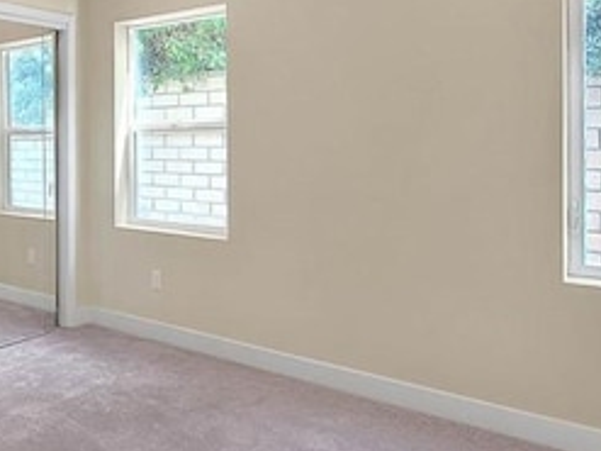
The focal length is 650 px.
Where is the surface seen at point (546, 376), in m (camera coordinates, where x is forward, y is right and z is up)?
(3.31, 0.99, -0.61)

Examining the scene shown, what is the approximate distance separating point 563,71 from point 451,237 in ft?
2.90

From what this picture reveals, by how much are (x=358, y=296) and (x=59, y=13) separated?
8.80ft

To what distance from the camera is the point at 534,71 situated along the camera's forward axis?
3130mm

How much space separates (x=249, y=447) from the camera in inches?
119

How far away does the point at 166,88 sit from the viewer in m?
4.28

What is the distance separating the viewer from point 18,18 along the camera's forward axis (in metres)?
3.91

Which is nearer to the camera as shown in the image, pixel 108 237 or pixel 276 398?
pixel 276 398

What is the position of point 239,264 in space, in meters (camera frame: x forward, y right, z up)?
(4.00, -0.39, -0.22)

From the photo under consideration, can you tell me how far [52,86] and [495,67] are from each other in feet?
9.38

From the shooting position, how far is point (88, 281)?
463cm

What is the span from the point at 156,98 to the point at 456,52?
6.59 ft

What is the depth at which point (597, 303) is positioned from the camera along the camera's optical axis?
125 inches

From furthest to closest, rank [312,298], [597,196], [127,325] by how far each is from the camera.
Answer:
[127,325] > [312,298] > [597,196]

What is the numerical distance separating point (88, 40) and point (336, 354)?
265 cm

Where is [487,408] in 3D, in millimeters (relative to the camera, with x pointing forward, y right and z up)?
(3436, 783, -786)

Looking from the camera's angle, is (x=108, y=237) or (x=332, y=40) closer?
(x=332, y=40)

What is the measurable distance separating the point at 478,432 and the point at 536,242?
90 centimetres

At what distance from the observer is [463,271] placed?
3401 millimetres

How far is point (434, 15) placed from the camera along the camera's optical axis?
328 cm

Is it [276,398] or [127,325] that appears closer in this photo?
[276,398]

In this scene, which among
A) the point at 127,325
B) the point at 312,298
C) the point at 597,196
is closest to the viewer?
the point at 597,196

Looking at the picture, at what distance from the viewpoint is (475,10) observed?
3195 mm
